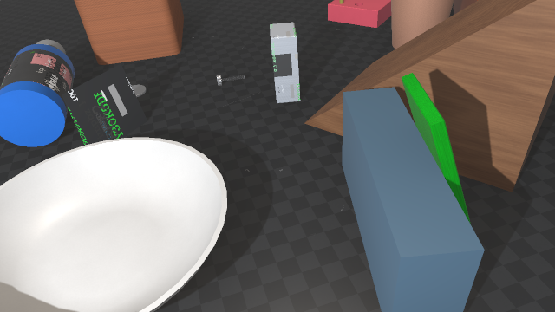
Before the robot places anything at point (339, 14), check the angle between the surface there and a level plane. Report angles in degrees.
90°
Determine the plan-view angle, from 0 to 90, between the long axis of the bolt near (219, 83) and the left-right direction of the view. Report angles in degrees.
9°
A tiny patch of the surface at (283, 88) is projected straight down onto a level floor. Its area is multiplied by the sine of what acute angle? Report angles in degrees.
0°
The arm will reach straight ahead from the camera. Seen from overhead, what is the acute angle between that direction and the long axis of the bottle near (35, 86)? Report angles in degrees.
13°
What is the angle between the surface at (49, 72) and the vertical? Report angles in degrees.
44°
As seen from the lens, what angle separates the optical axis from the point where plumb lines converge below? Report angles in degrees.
52°
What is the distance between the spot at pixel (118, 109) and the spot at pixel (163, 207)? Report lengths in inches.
5in
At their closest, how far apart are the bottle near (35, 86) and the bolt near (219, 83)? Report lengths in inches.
5in
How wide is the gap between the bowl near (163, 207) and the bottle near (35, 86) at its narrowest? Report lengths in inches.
3in
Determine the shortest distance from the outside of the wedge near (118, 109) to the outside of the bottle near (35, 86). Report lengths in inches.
1in
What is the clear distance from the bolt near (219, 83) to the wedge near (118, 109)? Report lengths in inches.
3in
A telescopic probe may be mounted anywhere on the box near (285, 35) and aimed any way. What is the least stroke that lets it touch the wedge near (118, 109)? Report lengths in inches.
4in
